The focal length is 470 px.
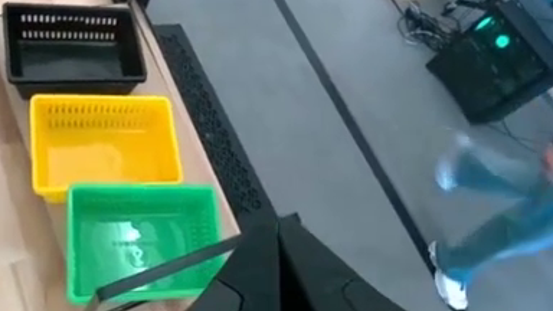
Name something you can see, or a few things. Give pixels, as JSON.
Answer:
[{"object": "person", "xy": [534, 200]}]

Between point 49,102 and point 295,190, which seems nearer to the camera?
point 49,102

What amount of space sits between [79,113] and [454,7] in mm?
3308

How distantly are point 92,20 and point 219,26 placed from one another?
64.65 inches

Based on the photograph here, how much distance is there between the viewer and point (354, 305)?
2.65 inches

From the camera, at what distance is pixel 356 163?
2147 mm

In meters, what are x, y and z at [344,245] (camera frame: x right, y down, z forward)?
(0.259, 0.352, 1.867)

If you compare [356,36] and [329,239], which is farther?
[356,36]

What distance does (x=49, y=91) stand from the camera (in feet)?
1.732

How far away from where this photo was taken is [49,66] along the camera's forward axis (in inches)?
22.42

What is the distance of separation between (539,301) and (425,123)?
988mm

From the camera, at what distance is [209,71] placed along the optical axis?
1.988 metres

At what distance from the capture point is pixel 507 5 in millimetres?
2623

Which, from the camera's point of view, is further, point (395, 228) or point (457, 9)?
point (457, 9)

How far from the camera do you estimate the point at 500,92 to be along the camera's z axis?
2645mm

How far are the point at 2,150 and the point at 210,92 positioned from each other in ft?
2.097

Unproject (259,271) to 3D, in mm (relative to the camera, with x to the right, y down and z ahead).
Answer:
(-3, 19, 77)

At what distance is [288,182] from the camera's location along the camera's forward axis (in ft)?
6.192
